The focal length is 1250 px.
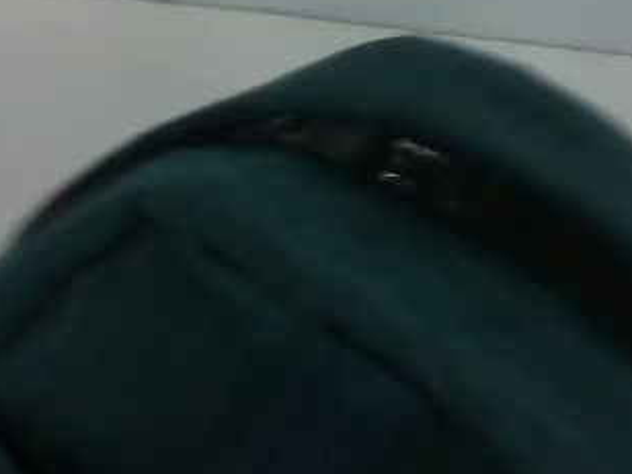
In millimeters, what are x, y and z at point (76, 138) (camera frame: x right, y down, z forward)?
(-78, -32, 408)

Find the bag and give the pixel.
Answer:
[339,456]

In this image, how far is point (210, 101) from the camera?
460 millimetres

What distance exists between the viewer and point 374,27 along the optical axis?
55.7cm

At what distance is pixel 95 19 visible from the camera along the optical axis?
1.476 ft

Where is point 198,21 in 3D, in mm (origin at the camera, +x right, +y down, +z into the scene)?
(-46, -85, 486)

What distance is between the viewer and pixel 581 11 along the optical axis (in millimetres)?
618

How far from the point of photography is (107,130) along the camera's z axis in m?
0.419

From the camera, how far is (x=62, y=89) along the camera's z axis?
41.8cm

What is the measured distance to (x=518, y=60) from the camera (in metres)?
0.615

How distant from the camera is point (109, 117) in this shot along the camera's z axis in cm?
42.4
